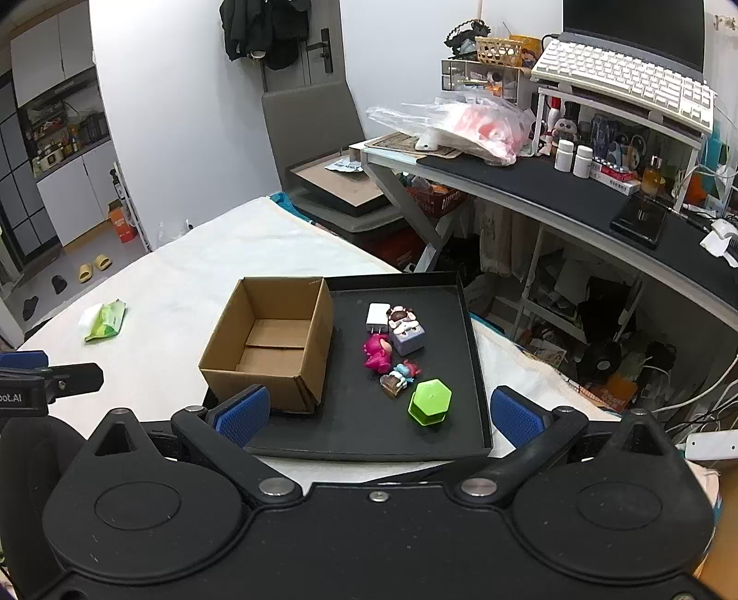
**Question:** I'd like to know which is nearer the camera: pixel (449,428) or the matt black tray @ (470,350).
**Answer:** pixel (449,428)

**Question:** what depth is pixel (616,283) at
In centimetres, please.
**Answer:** Looks like 73.4 cm.

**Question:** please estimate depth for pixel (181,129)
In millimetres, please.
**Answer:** 1388 mm or so.

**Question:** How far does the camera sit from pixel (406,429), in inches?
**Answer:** Pixel (406,429) sits about 17.1 in away.

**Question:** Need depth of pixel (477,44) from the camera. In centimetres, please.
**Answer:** It's 58.9 cm away.

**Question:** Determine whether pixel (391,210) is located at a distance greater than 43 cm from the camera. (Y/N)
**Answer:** Y

